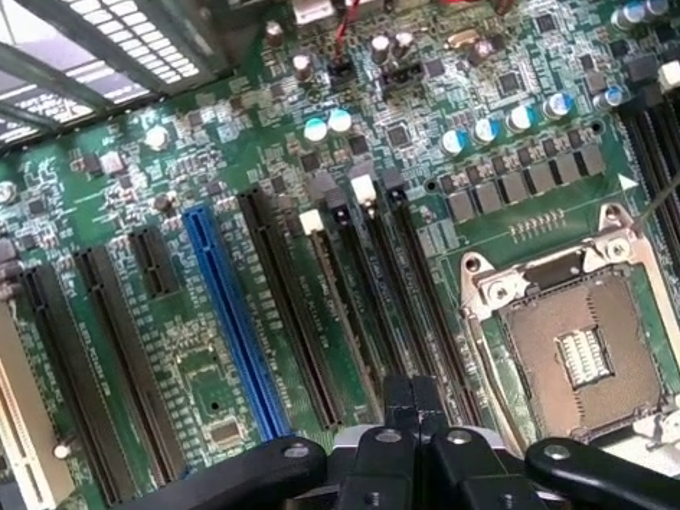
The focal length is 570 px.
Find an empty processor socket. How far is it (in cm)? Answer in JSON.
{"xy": [585, 349], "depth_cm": 21.2}
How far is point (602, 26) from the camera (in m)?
0.213
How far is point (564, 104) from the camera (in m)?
0.204
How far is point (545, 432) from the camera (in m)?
0.210
